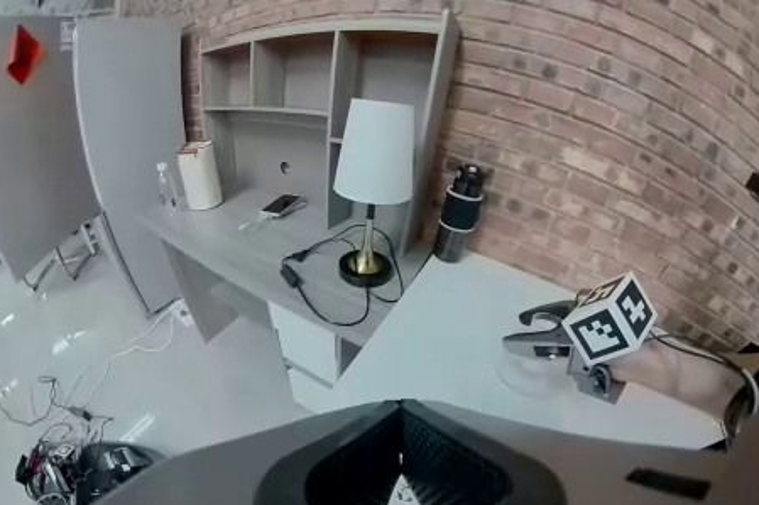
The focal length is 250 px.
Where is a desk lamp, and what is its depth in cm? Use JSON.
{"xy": [379, 132], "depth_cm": 39.9}
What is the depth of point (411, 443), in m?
0.09
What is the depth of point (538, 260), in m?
0.69
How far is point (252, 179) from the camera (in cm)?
97.8
